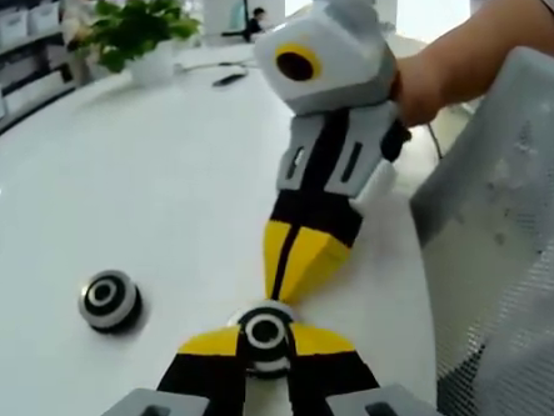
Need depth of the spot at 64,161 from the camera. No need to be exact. Roughly 31cm
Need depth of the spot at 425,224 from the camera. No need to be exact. Roughly 23cm
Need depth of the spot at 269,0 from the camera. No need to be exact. Roughly 372cm
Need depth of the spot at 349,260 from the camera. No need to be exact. Roughly 18cm
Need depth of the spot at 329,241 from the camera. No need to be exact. Roughly 13cm
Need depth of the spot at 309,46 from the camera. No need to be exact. Roughly 12cm
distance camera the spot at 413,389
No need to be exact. Roughly 11cm
